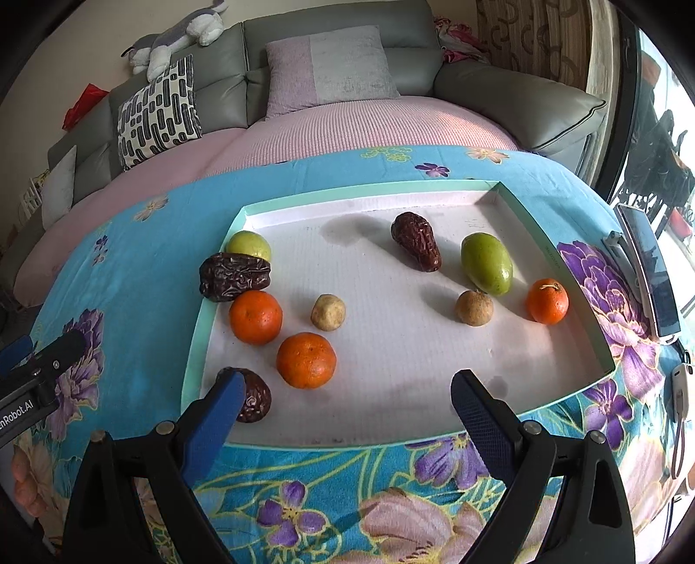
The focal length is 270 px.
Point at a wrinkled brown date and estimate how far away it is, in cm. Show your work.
Location: (411, 230)
Edges: (397, 216), (441, 264)
Span in pixels = √((441 − 397)² + (264 − 216)²) = 65 px
True span ≈ 5.2 cm
Distance = focal length × true span / span in pixels = 270 × 5.2 / 65 = 21.6 cm
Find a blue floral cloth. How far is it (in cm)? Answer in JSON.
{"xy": [416, 502], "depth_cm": 11.1}
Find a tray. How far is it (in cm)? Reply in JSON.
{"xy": [402, 343], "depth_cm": 17.5}
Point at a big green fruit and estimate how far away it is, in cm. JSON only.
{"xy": [486, 261], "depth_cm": 17.1}
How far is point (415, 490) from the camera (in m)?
0.12
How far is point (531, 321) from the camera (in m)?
0.17
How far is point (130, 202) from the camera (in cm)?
46.9
